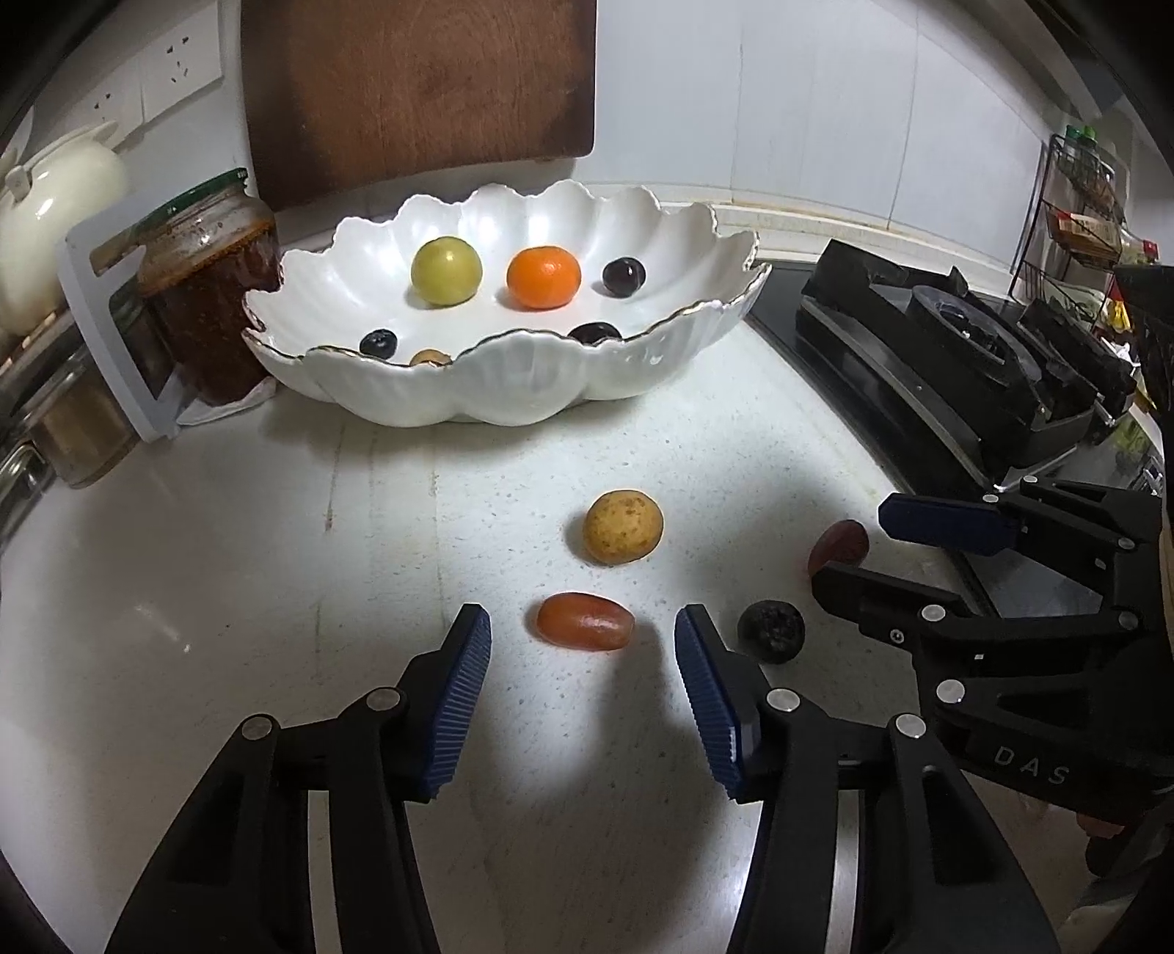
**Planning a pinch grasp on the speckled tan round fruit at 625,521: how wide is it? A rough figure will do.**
approximately 3 cm

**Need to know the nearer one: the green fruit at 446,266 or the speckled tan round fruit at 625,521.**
the speckled tan round fruit

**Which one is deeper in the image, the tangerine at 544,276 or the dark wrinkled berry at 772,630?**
the tangerine

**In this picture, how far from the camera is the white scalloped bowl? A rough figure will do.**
approximately 13 cm

